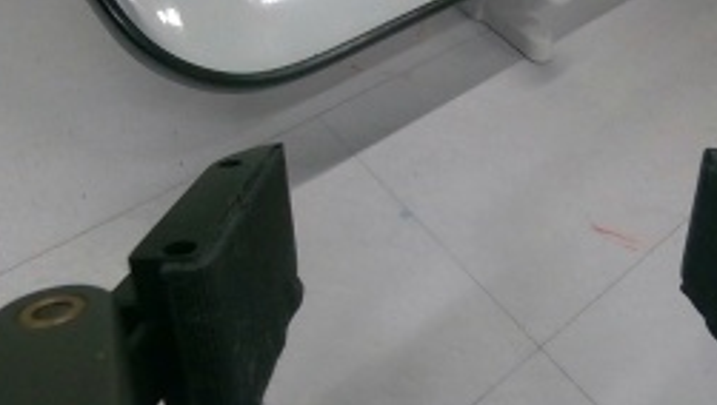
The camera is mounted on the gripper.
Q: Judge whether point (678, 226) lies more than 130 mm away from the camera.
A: yes
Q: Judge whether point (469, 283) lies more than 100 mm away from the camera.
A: yes
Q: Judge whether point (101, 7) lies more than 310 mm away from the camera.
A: no
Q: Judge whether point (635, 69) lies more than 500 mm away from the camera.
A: no
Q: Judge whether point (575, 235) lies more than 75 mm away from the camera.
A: yes
